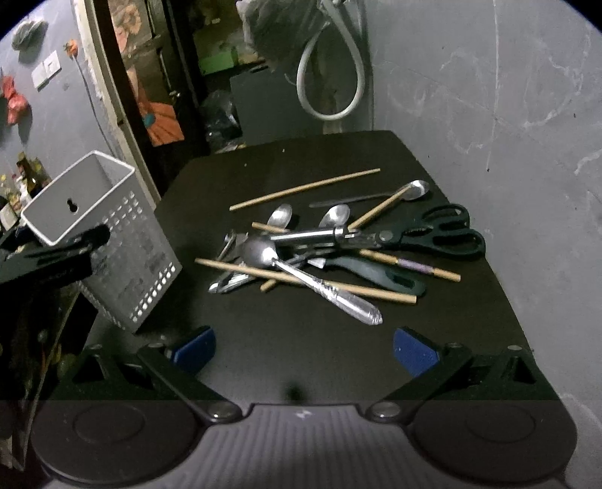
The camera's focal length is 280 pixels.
[INFO] the big spoon seen at (309, 278) depth: 270 mm
[INFO] the big spoon seen at (309, 278) → the point at (431, 337) length: 127 mm
[INFO] the point at (476, 68) depth estimate: 195 mm
[INFO] the point at (457, 210)–the point at (396, 398) distance: 339 mm
[INFO] viewer distance to the point at (431, 337): 219 mm
[INFO] the point at (457, 210) camera depth: 329 mm
[INFO] nearer to lens (the point at (304, 113) / the point at (199, 390)): The point at (199, 390)
[INFO] sensor-to-point at (450, 61) distance: 236 mm
